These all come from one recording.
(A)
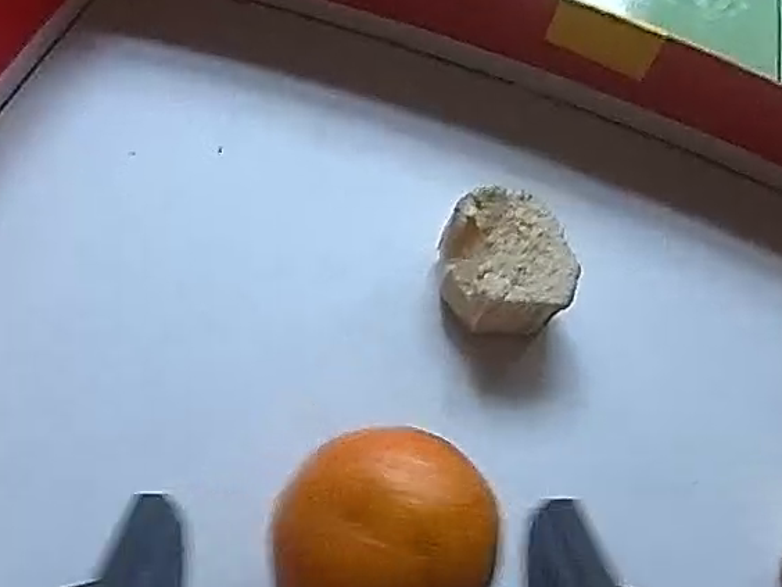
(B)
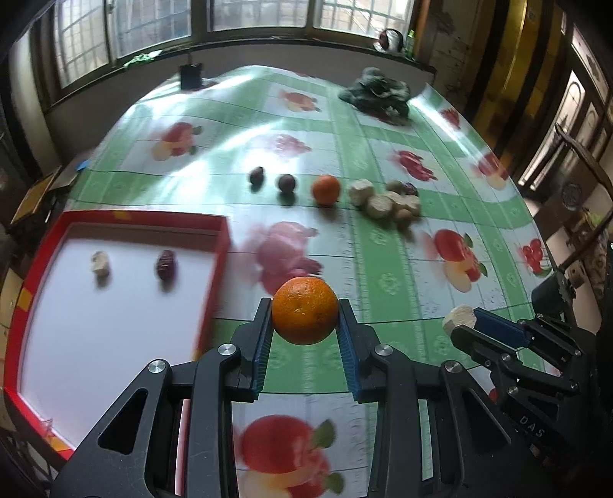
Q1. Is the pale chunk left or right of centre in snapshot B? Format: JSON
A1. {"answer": "left"}

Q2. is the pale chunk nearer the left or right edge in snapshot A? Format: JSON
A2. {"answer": "right"}

